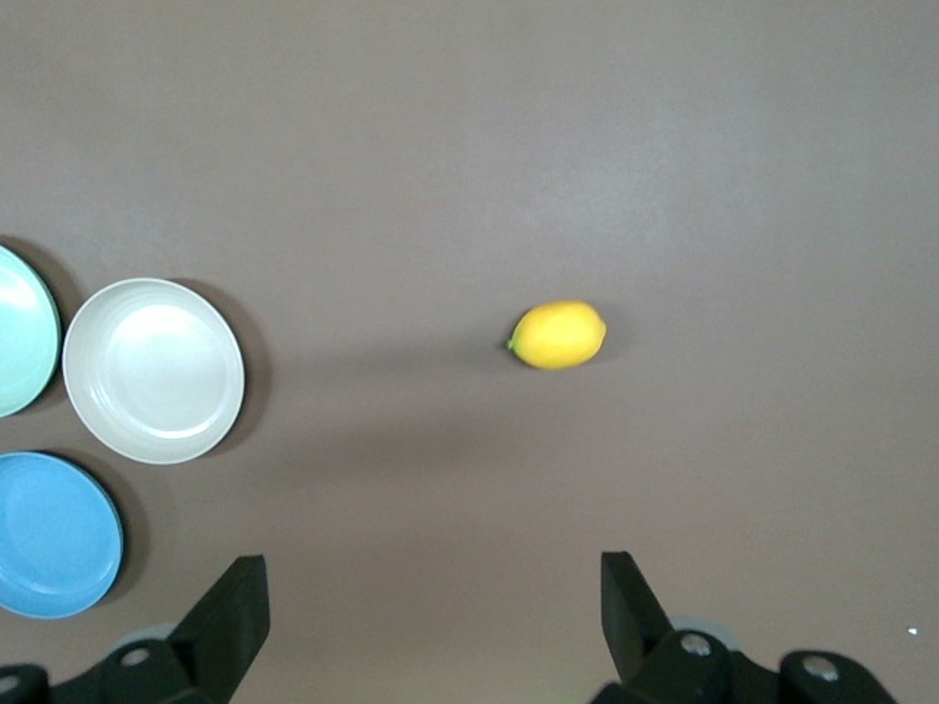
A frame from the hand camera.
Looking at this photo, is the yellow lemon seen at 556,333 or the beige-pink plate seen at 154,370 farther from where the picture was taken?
beige-pink plate
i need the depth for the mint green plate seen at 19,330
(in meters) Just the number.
0.613
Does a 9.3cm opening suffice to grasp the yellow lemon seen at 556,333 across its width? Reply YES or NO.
YES
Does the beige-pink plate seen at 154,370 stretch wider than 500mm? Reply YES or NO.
NO
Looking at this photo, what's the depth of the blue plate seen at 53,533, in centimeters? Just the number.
64.5
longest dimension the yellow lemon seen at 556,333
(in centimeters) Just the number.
9.5
